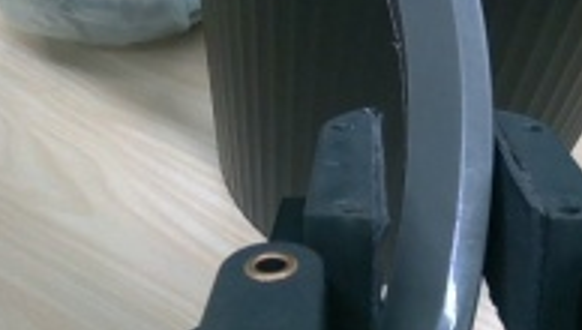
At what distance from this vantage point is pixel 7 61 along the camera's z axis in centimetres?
43.7

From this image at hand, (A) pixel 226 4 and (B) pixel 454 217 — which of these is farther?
(A) pixel 226 4

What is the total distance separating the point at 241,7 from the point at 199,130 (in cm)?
16.0

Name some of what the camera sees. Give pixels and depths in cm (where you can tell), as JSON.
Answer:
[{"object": "ribbed bin", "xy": [304, 19], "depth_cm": 22.9}, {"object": "ring", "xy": [433, 61]}]

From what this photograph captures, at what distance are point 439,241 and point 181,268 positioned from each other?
26.6 centimetres

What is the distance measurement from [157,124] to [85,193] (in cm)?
6.2

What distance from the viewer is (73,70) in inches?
17.08

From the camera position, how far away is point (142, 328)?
0.314 metres

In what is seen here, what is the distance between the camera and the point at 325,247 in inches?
2.97

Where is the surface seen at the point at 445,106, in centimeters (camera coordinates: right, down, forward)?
(2.1, -0.8, 8.7)

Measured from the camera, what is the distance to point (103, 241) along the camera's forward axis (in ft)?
1.135

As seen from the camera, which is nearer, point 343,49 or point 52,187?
point 343,49

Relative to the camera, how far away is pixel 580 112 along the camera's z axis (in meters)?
0.265

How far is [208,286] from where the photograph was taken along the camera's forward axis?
0.330m

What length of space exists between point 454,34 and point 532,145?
0.062 ft

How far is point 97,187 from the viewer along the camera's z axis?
369mm

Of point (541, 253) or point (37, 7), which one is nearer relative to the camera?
point (541, 253)

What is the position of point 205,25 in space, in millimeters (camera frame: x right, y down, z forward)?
(-38, -63, 297)
